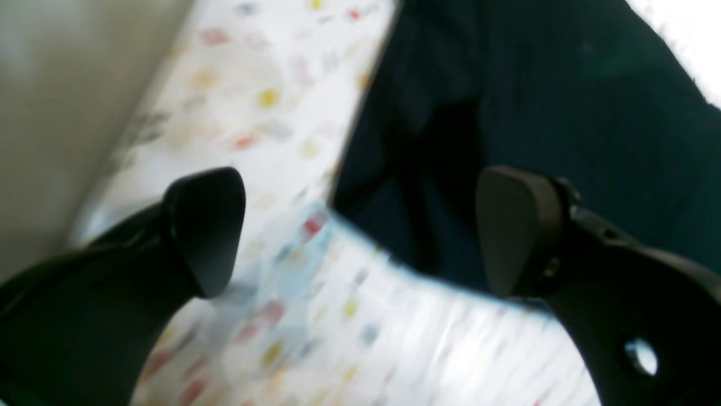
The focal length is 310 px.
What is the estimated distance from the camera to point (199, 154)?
0.172 m

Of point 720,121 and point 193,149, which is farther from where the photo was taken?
point 720,121

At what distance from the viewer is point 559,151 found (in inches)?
8.63

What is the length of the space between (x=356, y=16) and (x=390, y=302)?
0.194 m

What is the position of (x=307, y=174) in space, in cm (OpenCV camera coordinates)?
(-3.7, -2.0, 19.4)

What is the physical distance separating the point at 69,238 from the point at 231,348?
0.331 ft

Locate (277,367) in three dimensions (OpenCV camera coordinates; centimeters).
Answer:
(-5.3, 9.7, 18.3)

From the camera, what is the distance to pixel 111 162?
0.158m

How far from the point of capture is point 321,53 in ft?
0.640

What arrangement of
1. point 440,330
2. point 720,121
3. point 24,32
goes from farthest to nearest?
1. point 720,121
2. point 440,330
3. point 24,32

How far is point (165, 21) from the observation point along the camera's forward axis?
6.64 inches

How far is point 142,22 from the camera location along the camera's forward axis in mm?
165

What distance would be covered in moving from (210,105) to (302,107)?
5.2cm

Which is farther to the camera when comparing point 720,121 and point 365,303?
point 720,121

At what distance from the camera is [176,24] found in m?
0.169

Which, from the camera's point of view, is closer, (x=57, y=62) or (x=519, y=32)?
(x=57, y=62)

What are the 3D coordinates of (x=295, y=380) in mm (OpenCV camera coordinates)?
(-43, 106, 186)

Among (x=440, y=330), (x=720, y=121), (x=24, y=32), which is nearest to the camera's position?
(x=24, y=32)

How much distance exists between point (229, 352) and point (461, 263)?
0.161m

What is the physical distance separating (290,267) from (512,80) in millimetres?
214

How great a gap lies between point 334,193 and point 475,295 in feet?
0.429

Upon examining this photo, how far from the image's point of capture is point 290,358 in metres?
0.187

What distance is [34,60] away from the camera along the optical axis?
0.490ft
